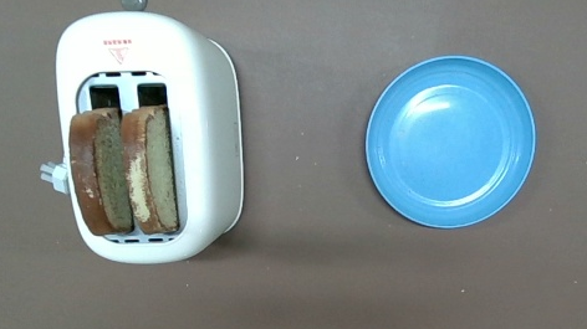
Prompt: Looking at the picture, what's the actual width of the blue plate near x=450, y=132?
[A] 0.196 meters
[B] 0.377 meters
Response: [A]

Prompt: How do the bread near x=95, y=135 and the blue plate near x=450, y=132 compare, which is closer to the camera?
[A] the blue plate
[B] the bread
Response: [B]

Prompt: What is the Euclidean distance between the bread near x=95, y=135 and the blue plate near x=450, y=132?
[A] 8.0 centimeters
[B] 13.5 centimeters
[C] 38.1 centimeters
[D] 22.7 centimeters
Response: [C]

